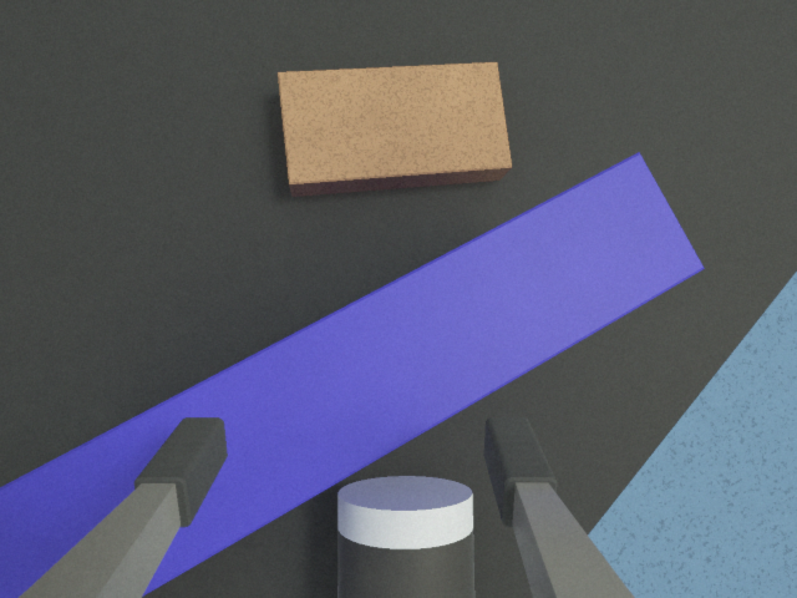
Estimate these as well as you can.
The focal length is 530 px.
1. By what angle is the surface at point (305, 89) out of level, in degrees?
About 0°
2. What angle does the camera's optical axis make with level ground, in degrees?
About 81°
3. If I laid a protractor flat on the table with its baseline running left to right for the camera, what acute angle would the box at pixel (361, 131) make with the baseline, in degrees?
About 7°
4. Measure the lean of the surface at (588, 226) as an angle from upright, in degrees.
About 90°
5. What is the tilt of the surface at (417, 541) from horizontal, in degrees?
About 1°
